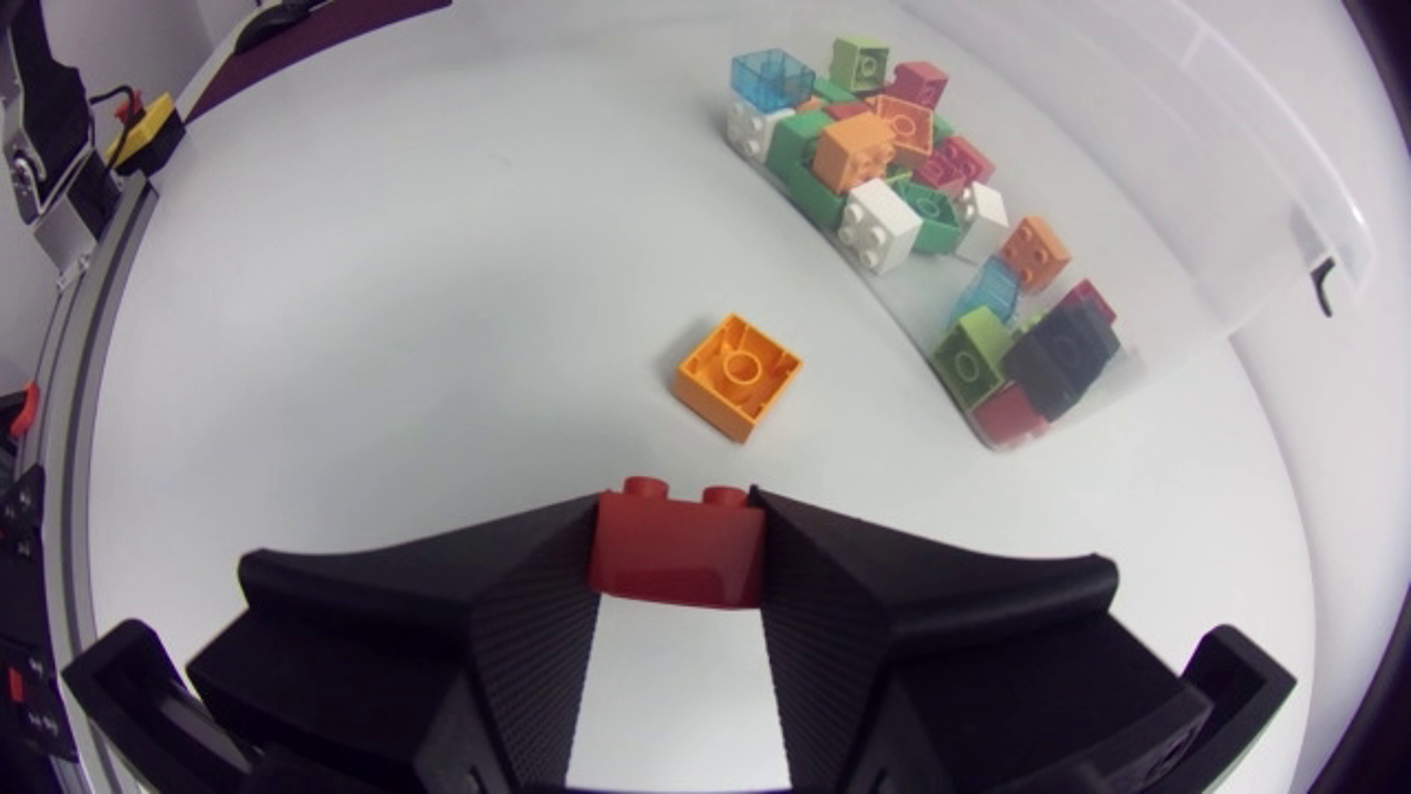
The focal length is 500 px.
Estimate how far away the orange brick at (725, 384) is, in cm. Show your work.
True span ~ 3.5 cm
Opposite edges: (703, 415), (762, 335)
Apparent span = sqrt((762 - 703)**2 + (415 - 335)**2) = 99 px
Depth = focal length * true span / apparent span = 500 * 3.5 / 99 = 17.7 cm
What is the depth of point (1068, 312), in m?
0.125
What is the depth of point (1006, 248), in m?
0.138
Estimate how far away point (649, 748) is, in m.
0.123
